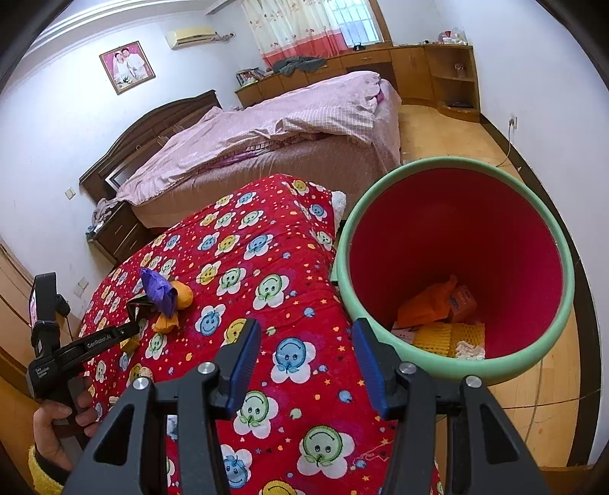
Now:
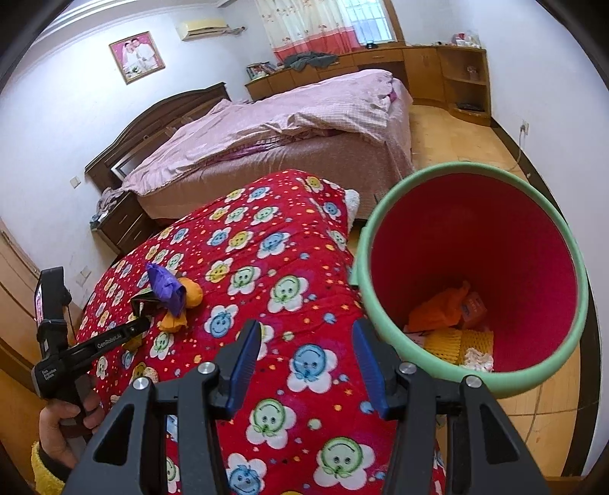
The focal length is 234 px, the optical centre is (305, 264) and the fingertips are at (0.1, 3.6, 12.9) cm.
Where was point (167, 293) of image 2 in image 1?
[159, 295]
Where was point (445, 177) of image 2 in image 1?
[426, 172]
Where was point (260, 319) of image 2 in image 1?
[246, 316]
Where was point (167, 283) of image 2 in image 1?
[159, 286]
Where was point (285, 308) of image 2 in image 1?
[268, 305]
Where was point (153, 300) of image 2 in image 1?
[147, 303]
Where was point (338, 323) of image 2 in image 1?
[317, 317]
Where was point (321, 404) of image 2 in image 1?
[302, 394]
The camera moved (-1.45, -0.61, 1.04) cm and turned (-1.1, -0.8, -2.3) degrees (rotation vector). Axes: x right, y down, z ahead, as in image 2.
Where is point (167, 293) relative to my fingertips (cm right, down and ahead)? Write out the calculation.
Same point in image 1: (159, 295)
Lens distortion: too large to triangulate
Estimated depth ~ 20.7 cm
Right of the camera ~ -14.1 cm
Down from the camera ~ 2.9 cm
From the fingertips = (right, down, depth) - fingertips = (-14.1, 2.9, 20.7) - (0.1, 3.6, 12.9) = (-14.2, -0.7, 7.8) cm
Is that point where the fingertips would close? no
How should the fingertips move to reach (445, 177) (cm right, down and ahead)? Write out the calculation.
Same point in image 1: (426, 172)
Lens distortion: too large to triangulate
Estimated depth ~ 22.4 cm
Right of the camera ~ 16.4 cm
Down from the camera ~ -10.2 cm
From the fingertips = (right, down, depth) - fingertips = (16.4, -10.2, 22.4) - (0.1, 3.6, 12.9) = (16.3, -13.8, 9.5) cm
Is that point where the fingertips would close? no
